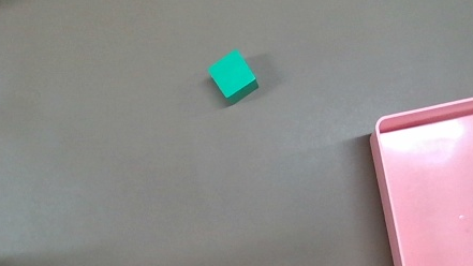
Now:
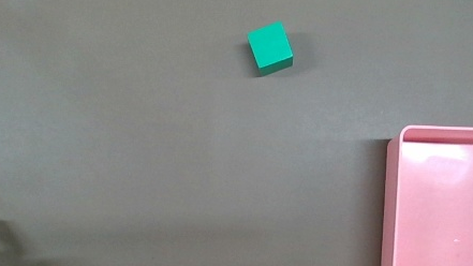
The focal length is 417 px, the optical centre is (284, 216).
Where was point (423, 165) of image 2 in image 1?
[408, 152]
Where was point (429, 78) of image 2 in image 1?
[394, 66]
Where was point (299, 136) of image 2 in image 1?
[282, 153]
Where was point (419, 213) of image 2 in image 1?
[418, 199]
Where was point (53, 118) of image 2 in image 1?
[47, 192]
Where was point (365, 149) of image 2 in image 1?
[348, 149]
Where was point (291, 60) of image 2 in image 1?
[255, 83]
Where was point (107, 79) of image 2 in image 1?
[89, 144]
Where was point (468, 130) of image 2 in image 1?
[440, 107]
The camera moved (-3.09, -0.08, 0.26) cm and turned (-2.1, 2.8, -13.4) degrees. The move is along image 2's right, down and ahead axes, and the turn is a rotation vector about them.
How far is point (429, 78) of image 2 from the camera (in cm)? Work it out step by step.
Match in image 1: (394, 66)
Lens distortion: small
Corrected for the turn = (394, 66) rotated by (2.1, -2.8, 13.4) degrees = (407, 78)
Disparity in x = 407 - 429 = -22 px
Pixels from centre = 407 - 284 = 123 px
Depth = (focal length * move right - pixels from centre * move ahead) / disparity = (417 * (-3.09) - 123 * 0.26) / (-22) = (-1288.53 - 31.98) / (-22) = -1320.51 / (-22) = 60.0 cm
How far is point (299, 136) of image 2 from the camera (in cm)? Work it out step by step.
Match in image 1: (282, 153)
Lens distortion: small
Corrected for the turn = (282, 153) rotated by (2.1, -2.8, 13.4) degrees = (278, 136)
Disparity in x = 278 - 299 = -21 px
Pixels from centre = 278 - 284 = -6 px
Depth = (focal length * move right - pixels from centre * move ahead) / disparity = (417 * (-3.09) - (-6) * 0.26) / (-21) = (-1288.53 - (-1.56)) / (-21) = -1286.97 / (-21) = 61.3 cm
